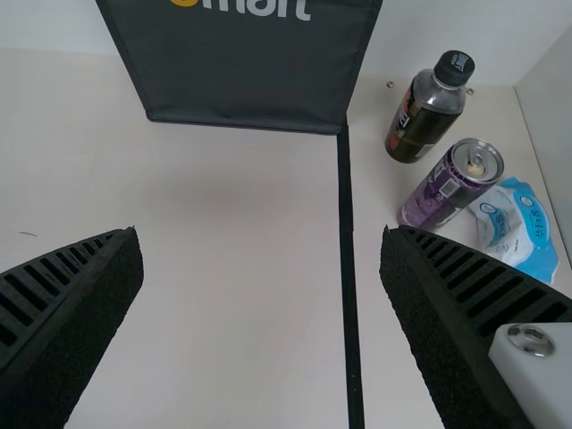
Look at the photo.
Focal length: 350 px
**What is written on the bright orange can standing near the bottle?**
The can is purple, not orange.

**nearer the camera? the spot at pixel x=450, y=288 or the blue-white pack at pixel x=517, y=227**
It looks like the spot at pixel x=450, y=288 is nearer.

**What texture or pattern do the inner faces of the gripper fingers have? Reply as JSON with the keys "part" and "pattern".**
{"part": "gripper fingers", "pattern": "ridged, with parallel slots"}

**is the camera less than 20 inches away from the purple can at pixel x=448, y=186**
yes

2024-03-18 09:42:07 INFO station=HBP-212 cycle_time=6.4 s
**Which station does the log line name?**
HBP-212

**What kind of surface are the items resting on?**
A plain, pale, flat surface.

